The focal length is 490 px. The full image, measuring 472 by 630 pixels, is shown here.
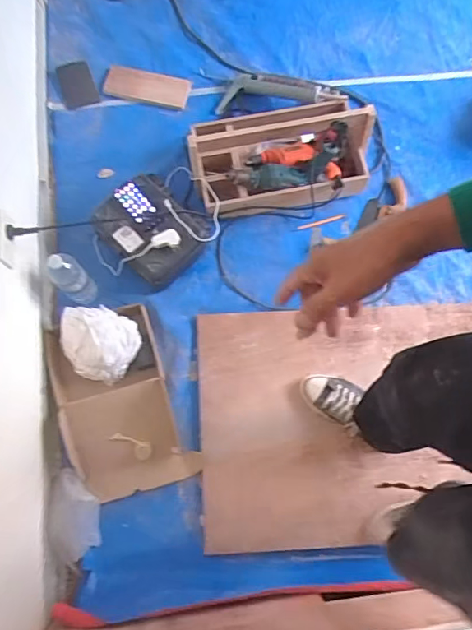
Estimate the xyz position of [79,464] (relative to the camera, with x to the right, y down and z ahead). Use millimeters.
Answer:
(-377, 359, 1180)

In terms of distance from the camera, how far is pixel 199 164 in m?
1.381

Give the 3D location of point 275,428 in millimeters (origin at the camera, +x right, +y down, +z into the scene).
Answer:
(102, 291, 1252)

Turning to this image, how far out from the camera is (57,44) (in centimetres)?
147.3

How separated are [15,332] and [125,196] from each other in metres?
0.443

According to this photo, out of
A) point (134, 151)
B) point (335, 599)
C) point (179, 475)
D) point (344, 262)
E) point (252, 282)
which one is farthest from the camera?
point (134, 151)

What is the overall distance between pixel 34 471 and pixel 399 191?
1242mm

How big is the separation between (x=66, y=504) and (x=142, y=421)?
0.833 ft

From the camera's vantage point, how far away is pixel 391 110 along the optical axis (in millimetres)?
1549

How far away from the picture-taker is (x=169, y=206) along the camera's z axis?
1.266 m

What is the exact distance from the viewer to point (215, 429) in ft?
4.094

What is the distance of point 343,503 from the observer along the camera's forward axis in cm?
120.9

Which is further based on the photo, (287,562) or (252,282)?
(252,282)

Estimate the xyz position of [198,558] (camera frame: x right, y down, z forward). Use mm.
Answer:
(-90, 583, 1177)

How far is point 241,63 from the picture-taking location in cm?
155.4

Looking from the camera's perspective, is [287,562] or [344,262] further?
[287,562]

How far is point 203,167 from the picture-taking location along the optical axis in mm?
1391

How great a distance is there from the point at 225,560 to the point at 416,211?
1.024 m

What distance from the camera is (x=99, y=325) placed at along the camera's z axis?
1.187m

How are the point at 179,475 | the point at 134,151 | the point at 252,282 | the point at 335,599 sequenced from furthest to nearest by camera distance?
the point at 134,151 → the point at 252,282 → the point at 179,475 → the point at 335,599

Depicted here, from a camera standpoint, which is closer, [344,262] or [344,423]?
[344,262]

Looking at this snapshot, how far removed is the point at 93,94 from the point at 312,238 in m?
0.776

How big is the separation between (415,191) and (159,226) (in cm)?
76.3
